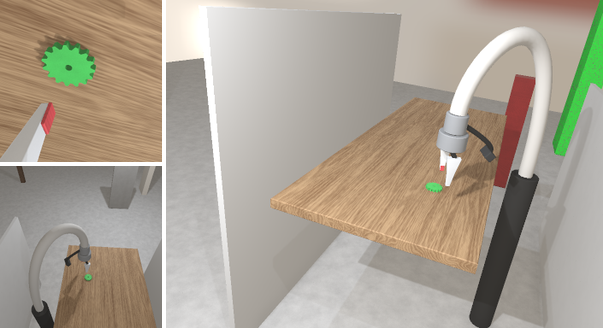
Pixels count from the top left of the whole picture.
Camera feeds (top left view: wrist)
In this photo, of the gear @ column 71, row 57 and point column 133, row 0, the more distant one is the gear @ column 71, row 57.
Point column 16, row 89 is at a depth of 8.7 inches.
From the viewpoint of this photo, point column 77, row 137 is 10.9 inches away.
From the look of it, point column 33, row 74 is 7.9 inches from the camera.
Looking at point column 89, row 133 and point column 12, row 27, the camera sits closer to point column 12, row 27.
Point column 113, row 14 sits 5.3 inches from the camera.
